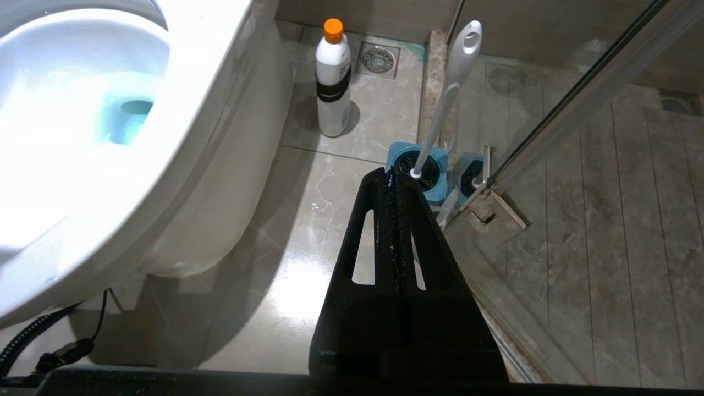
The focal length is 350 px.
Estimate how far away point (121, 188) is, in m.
0.299
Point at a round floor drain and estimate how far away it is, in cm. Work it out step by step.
Pixel: (377, 58)
Endpoints: (362, 60), (394, 60)
Size in the image = 394 − 362 = 32 px
Actual size ≈ 7.9 cm
Distance from the camera = focal length × actual size ÷ size in the image = 350 × 7.9 ÷ 32 = 86.4 cm
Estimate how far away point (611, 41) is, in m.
0.219
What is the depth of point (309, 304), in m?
0.648
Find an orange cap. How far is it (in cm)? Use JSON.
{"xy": [333, 28], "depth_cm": 55.2}
